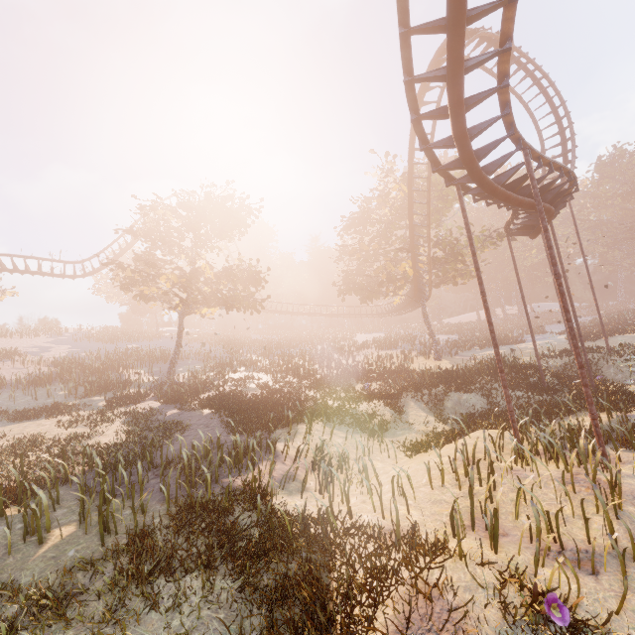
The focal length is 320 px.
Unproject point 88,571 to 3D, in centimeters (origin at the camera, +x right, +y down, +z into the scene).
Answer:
(-449, 499, 623)

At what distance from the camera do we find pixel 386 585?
545cm

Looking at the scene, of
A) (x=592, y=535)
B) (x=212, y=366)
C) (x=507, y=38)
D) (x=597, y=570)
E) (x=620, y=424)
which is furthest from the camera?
(x=212, y=366)

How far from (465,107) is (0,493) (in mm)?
15678

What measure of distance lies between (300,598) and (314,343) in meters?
41.4

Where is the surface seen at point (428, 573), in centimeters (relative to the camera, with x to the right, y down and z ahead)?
(186, 432, 534)

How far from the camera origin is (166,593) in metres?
5.46

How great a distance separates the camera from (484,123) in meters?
8.26

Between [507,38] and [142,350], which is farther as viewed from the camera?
[142,350]

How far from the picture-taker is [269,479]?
8.96 meters

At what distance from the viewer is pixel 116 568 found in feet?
19.9

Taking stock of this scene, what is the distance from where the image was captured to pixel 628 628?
173 inches

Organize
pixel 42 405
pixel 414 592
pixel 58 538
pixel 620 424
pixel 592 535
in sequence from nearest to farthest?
pixel 414 592 → pixel 592 535 → pixel 58 538 → pixel 620 424 → pixel 42 405

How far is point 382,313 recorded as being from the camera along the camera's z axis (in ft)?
156

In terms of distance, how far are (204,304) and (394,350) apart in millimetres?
23990

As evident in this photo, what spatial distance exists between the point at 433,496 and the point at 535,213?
12.6 meters

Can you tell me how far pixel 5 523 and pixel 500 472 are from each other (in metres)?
13.4

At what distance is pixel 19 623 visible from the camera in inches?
208

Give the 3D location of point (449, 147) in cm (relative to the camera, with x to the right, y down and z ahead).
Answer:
(364, -467, 872)

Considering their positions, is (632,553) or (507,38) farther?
(507,38)

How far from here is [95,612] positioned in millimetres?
5348

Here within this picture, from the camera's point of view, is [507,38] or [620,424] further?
[620,424]

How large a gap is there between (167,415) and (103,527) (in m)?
10.7
